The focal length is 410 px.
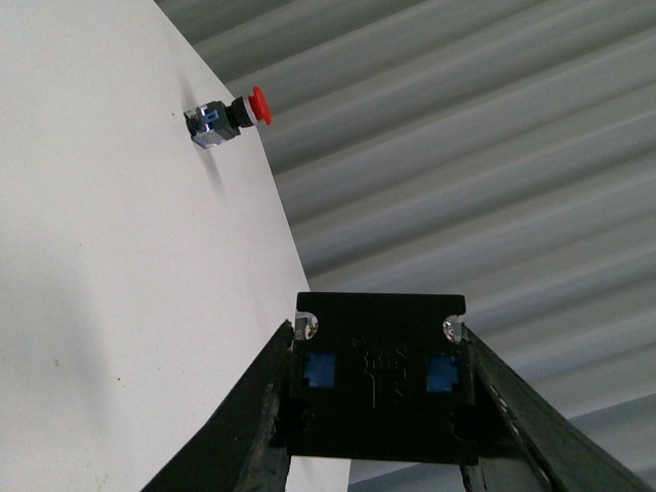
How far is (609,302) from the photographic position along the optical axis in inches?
35.10

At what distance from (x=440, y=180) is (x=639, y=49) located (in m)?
0.478

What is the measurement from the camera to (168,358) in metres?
0.241

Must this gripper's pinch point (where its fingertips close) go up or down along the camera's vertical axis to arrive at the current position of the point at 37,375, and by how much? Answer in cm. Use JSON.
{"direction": "down", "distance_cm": 2.5}

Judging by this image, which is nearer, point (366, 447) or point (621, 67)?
point (366, 447)

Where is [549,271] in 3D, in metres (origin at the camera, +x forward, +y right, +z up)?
(0.881, 0.482, -0.042)

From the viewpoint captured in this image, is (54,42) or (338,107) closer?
(54,42)

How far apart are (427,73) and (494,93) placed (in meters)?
0.146

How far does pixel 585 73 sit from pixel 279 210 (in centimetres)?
68.9

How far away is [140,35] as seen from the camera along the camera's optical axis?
0.355 metres

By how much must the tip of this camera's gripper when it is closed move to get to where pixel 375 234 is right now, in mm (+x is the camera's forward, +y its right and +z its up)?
(784, 95, 60)

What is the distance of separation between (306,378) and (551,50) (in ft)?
3.318

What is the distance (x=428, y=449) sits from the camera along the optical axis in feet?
0.236

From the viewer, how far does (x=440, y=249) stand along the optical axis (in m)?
0.880

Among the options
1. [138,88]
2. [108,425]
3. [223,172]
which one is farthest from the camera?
[223,172]

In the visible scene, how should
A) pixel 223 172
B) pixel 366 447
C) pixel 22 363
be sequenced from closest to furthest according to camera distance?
1. pixel 366 447
2. pixel 22 363
3. pixel 223 172

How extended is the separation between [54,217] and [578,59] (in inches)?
39.06

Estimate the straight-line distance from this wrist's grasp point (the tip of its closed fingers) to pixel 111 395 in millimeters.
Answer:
143

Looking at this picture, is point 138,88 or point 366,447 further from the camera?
point 138,88

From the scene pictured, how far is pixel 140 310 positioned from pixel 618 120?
981mm

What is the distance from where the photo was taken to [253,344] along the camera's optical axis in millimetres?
379

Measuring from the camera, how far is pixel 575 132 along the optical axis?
0.844m

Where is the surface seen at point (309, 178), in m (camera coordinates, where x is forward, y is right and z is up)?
(0.875, -0.039, 0.156)

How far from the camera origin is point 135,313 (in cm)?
22.4

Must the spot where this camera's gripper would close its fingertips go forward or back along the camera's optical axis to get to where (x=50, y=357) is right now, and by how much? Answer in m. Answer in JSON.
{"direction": "forward", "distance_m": 0.057}

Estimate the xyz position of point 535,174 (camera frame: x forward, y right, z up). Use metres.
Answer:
(0.857, 0.439, 0.163)

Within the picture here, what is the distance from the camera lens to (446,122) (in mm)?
850
